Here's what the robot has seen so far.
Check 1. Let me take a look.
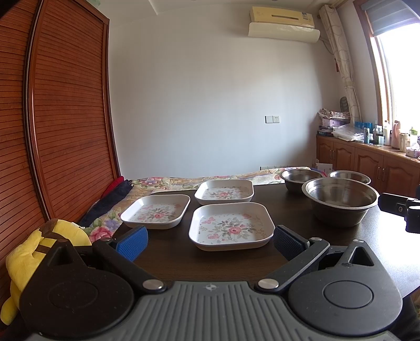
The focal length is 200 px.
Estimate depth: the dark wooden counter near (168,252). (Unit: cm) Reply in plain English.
The dark wooden counter near (168,252) sits about 31.5 centimeters away.
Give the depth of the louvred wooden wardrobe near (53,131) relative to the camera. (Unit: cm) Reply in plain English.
It's roughly 66.6 centimeters from the lens.
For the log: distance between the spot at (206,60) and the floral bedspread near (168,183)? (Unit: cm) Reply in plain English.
It's about 150.3 centimeters.
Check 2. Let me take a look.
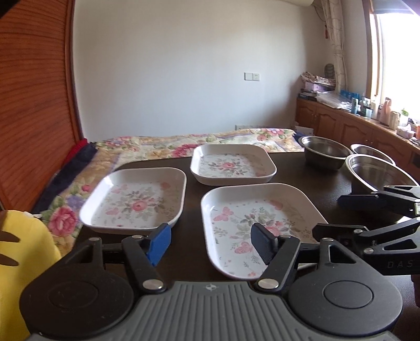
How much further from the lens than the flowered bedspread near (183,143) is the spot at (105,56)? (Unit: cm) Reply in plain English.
25.2 centimeters.
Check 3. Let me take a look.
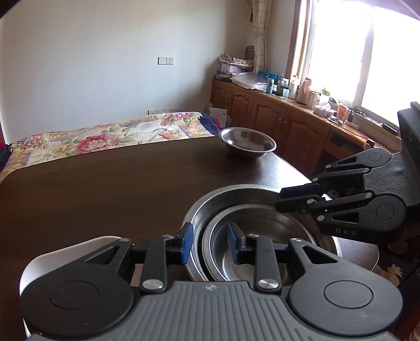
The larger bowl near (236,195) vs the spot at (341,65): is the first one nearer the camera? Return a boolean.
true
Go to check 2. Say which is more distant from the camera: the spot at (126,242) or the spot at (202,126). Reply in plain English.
the spot at (202,126)
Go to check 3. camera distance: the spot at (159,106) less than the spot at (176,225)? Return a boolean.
false
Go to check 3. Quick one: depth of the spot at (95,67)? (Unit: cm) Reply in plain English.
Depth: 140.1 centimeters.
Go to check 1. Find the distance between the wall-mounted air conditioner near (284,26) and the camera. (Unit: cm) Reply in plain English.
It's about 156.0 centimeters away.
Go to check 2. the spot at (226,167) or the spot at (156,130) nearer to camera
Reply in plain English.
the spot at (226,167)
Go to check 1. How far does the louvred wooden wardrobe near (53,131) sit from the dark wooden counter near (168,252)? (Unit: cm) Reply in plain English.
That's roughly 83.7 centimeters.
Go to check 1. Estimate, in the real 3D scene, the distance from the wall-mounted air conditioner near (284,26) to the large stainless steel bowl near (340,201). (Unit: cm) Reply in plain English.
Best guess: 219.9 centimeters.
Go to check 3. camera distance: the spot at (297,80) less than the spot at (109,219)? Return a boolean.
false
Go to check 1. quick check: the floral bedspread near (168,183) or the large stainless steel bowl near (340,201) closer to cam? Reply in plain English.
The large stainless steel bowl is closer to the camera.
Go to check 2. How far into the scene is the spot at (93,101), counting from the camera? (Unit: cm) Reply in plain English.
170.0 centimeters.
